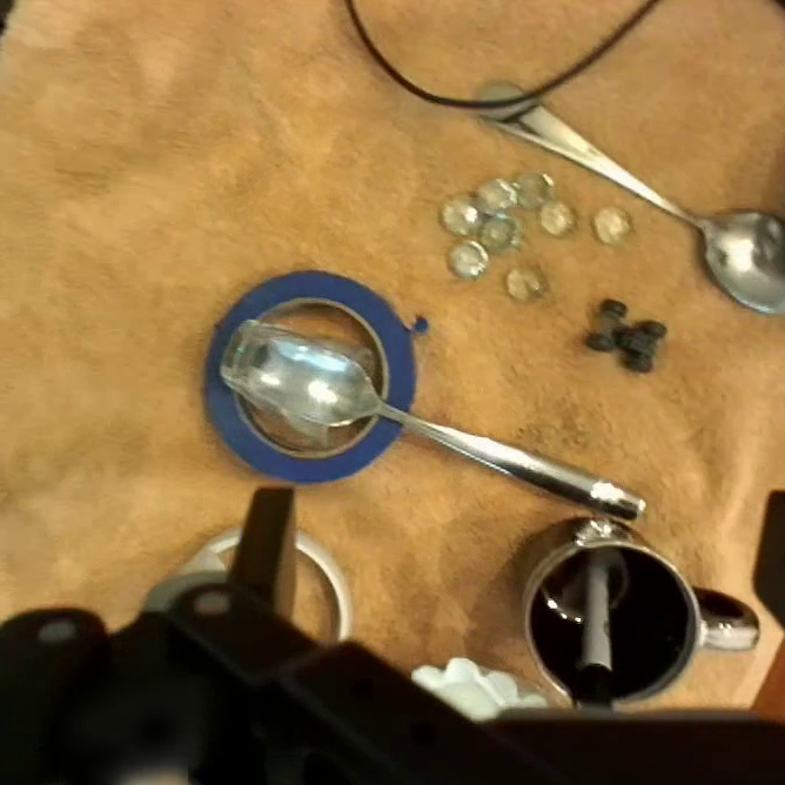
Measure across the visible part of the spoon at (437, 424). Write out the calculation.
Actual span ≈ 20.9 cm
Opposite edges: (226, 352), (624, 489)
Apparent span = √((624 - 226)² + (489 - 352)²) = 421 px
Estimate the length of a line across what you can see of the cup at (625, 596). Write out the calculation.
Actual span ≈ 7.7 cm
Opposite edges: (588, 520), (668, 685)
Apparent span = √((668 - 588)² + (685 - 520)²) = 183 px
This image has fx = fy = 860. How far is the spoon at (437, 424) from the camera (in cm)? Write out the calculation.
Depth = focal length × actual span / apparent span = 860 × 20.9 / 421 = 42.7 cm
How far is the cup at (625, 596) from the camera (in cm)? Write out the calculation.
Depth = focal length × actual span / apparent span = 860 × 7.7 / 183 = 36.2 cm
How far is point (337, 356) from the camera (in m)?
0.413
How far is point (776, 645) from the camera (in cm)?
44.2
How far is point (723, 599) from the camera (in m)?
0.390
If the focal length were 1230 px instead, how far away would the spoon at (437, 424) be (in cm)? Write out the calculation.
Depth = focal length × actual span / apparent span = 1230 × 20.9 / 421 = 61.1 cm
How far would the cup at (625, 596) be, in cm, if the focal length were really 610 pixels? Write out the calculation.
Depth = focal length × actual span / apparent span = 610 × 7.7 / 183 = 25.7 cm
